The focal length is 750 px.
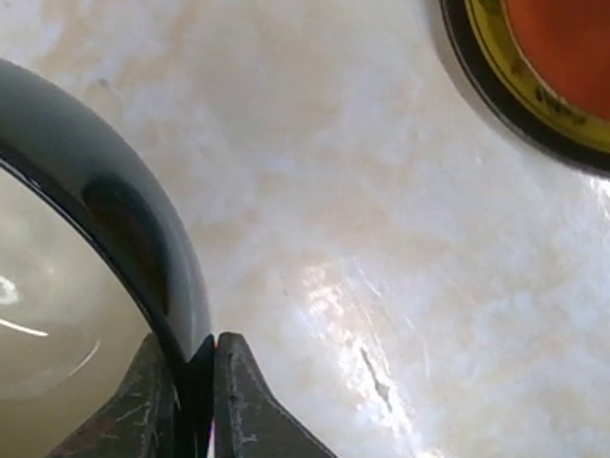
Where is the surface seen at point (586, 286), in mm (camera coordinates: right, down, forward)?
(101, 21, 282)

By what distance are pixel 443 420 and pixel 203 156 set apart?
5.49 inches

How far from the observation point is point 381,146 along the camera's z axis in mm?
284

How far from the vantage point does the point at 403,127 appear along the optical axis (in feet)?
0.926

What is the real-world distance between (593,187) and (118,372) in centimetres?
18.9

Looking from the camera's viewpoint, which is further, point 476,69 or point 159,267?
point 476,69

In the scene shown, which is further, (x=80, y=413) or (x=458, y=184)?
(x=458, y=184)

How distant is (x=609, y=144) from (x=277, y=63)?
0.391 feet

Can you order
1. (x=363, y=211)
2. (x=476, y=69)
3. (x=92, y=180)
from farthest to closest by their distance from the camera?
(x=363, y=211), (x=476, y=69), (x=92, y=180)

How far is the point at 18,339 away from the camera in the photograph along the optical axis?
170 millimetres

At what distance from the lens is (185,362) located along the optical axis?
0.388 ft

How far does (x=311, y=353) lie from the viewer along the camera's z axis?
300mm

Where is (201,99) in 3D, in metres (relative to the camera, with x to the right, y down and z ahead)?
(-0.041, -0.050, 0.290)

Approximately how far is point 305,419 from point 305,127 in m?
0.117

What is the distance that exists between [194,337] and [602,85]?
0.183 metres

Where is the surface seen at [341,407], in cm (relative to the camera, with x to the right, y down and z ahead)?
(1.4, 7.1, 30.1)

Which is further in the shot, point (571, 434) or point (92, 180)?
point (571, 434)

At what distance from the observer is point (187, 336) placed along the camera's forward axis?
0.398 feet

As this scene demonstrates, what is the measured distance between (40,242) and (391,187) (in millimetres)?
155

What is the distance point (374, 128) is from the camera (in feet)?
0.930

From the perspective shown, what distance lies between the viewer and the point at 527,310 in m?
0.286

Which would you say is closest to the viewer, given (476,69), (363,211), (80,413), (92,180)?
(92,180)

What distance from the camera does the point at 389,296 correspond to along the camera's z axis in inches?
11.50
